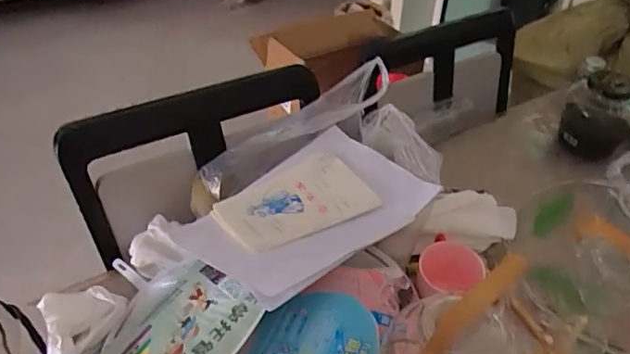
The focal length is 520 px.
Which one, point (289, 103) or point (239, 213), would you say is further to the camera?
point (289, 103)

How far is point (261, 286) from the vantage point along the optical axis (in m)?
0.54

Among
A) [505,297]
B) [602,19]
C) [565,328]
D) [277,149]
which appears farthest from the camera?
[602,19]

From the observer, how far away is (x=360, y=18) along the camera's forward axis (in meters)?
1.43

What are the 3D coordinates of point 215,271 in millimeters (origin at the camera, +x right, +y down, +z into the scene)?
(-114, 110, 618)

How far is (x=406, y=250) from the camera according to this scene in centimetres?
71.4

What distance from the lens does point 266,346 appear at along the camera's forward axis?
53.3 centimetres

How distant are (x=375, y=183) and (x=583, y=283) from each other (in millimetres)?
307

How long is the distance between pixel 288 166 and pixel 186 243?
182 mm

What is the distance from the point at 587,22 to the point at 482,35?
0.53m

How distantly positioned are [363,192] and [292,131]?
14.1 cm

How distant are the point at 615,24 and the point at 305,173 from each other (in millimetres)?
1035

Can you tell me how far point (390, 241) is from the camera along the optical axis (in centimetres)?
70.2

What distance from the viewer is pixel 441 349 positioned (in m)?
0.40

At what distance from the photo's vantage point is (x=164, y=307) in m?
0.61

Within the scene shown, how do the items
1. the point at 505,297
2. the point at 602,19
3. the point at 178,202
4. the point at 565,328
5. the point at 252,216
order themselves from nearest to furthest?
the point at 505,297, the point at 565,328, the point at 252,216, the point at 178,202, the point at 602,19

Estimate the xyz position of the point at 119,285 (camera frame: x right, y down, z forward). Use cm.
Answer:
(-26.3, 14.9, 73.5)

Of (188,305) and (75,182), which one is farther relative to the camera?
(75,182)

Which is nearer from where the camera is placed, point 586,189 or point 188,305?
point 188,305

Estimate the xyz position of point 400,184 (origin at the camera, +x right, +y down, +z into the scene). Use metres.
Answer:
(0.121, 0.011, 0.723)

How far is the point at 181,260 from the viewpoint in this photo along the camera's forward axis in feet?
2.33

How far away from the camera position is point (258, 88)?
2.573ft

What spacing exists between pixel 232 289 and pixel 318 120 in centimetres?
30.1
